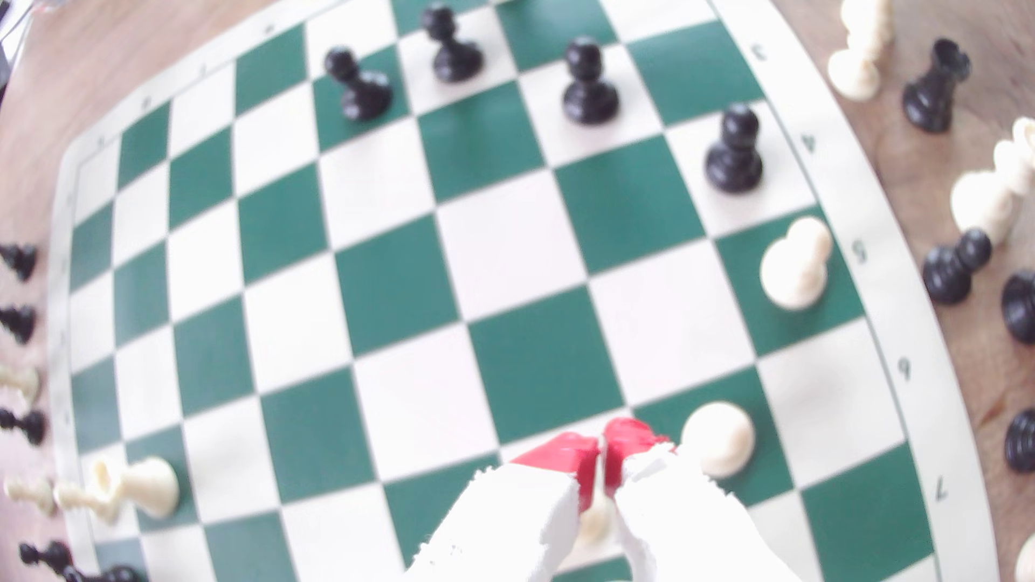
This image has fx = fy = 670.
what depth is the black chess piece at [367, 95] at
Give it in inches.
approx. 8.2 inches
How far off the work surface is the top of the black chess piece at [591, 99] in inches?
approx. 1.2 inches
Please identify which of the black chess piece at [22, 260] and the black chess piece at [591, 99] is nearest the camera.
the black chess piece at [591, 99]
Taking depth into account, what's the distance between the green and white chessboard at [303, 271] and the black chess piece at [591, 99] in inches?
approx. 4.1 inches
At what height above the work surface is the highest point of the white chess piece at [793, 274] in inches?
approx. 1.0 inches
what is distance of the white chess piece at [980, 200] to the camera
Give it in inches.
approx. 6.2 inches
